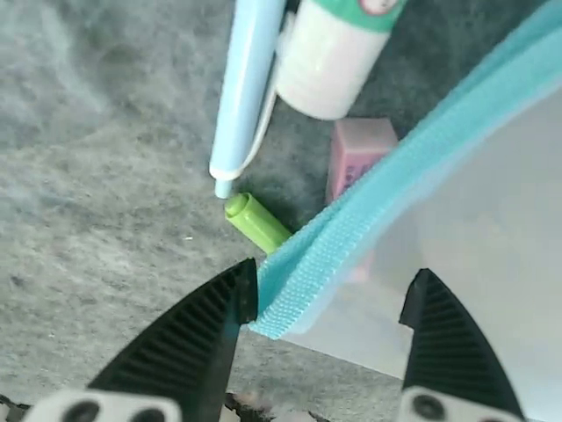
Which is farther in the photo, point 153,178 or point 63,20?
point 153,178

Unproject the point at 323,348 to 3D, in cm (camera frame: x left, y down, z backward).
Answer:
(-1.7, 6.8, -19.6)

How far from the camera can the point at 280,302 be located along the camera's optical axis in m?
0.119

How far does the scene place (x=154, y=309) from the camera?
18.0 centimetres

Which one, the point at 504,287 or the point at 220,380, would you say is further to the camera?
the point at 504,287

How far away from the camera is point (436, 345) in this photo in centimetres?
9.2

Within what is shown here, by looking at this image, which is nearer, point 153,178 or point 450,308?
point 450,308

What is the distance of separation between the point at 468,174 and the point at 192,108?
0.083 m

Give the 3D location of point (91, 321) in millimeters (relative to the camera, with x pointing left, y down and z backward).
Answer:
(94, 52, -189)

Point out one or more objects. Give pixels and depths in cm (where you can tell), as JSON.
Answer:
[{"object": "pink eraser", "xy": [360, 154], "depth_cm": 10.4}, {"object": "green band", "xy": [371, 201]}, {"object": "green marker", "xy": [256, 223], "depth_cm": 12.6}, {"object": "light blue pen", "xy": [248, 88], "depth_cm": 9.9}]

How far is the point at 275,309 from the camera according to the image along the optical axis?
0.121 metres

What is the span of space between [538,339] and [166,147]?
181 millimetres

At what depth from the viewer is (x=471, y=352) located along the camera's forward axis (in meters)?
0.090

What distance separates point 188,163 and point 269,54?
4.5 cm

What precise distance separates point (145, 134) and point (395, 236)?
0.088 meters

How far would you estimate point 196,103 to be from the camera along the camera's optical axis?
0.107 meters

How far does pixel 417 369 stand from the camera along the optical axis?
0.280ft

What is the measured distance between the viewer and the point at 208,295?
110mm
